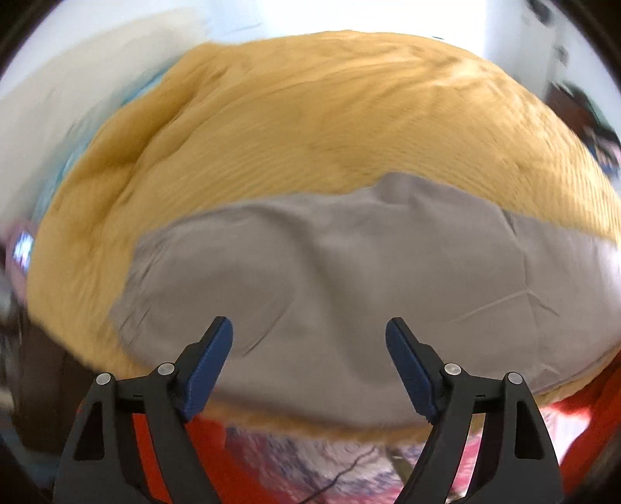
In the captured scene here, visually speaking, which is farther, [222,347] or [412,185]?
[412,185]

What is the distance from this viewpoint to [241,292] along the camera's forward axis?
0.22 m

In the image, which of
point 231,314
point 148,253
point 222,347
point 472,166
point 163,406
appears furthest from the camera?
point 472,166

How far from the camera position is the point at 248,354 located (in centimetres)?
18.8

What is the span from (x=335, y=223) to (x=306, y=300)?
93mm

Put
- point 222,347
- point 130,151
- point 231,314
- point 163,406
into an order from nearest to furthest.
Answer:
point 163,406 → point 222,347 → point 231,314 → point 130,151

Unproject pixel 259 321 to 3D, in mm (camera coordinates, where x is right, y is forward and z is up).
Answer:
(-42, 202, -58)

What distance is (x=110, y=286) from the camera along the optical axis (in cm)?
25.5

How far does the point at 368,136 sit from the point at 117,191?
512 mm

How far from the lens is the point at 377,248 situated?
9.20 inches

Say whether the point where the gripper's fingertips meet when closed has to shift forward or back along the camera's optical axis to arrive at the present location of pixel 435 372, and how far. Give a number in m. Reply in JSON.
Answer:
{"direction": "back", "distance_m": 0.061}

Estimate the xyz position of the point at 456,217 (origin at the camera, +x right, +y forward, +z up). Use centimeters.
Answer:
(17.5, 24.0, 4.6)

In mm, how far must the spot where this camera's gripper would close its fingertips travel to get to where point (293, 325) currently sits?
75

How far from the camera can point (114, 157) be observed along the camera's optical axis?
1.245 ft

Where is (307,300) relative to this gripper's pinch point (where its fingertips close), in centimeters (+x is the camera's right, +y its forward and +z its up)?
(0.0, 8.0, -0.5)

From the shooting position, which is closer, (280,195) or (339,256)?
(339,256)

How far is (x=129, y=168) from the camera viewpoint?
420mm

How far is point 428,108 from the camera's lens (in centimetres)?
39.6

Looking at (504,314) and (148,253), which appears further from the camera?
(148,253)

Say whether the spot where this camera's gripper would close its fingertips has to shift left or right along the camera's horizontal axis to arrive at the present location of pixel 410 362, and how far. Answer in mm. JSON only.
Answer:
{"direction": "right", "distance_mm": 41}

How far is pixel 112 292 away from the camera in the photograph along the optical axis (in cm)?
24.9

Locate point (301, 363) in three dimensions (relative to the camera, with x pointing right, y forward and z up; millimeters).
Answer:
(-4, 184, -88)

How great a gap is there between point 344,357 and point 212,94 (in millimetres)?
675

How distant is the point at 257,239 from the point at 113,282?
0.757ft

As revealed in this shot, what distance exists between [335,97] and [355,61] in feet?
1.07

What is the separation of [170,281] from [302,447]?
0.56 metres

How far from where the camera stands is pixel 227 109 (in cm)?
46.9
